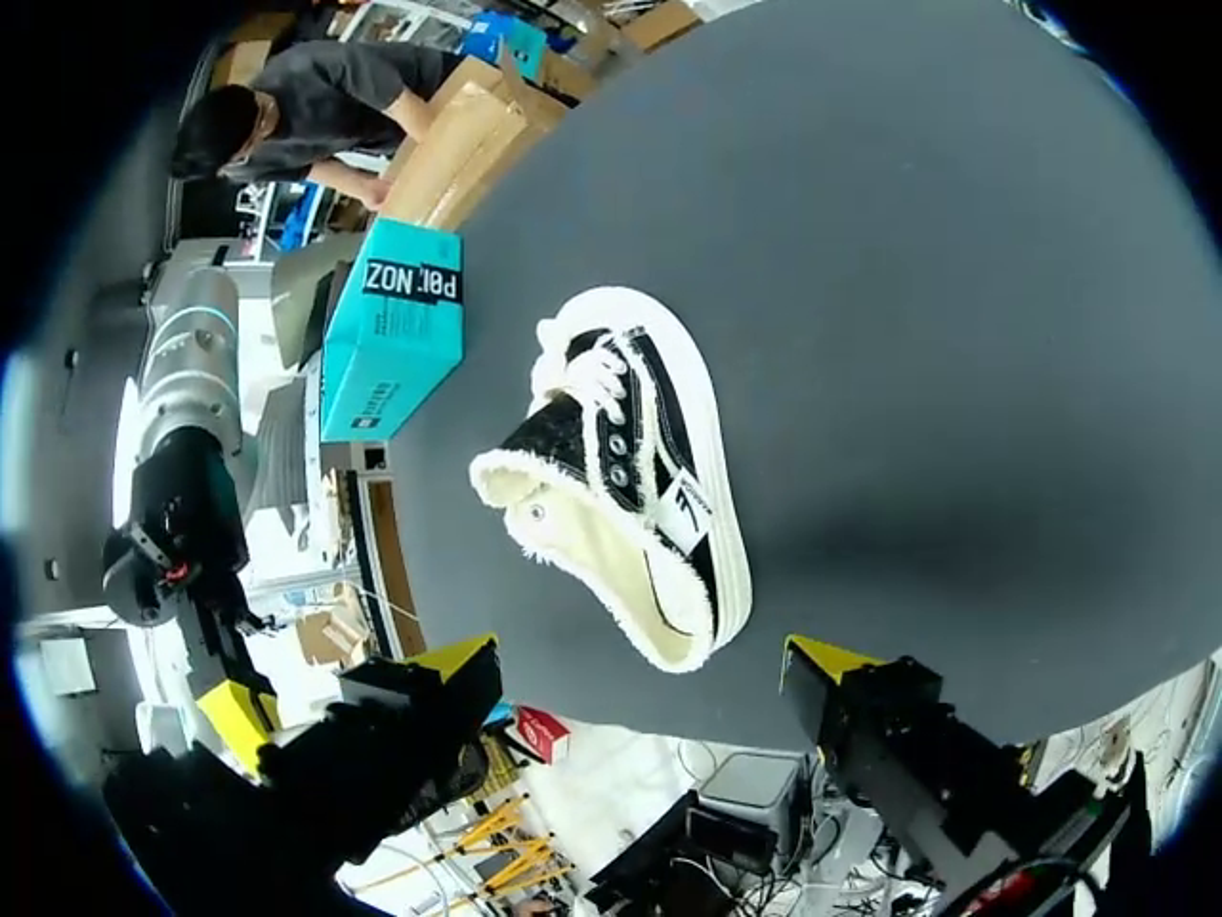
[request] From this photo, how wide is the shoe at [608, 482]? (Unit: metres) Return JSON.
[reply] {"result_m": 0.196}
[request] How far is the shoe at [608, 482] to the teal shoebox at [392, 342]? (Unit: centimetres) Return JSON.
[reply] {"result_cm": 37.0}
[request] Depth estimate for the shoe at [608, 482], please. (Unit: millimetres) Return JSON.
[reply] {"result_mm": 188}
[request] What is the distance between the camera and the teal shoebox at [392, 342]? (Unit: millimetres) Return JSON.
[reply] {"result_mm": 380}
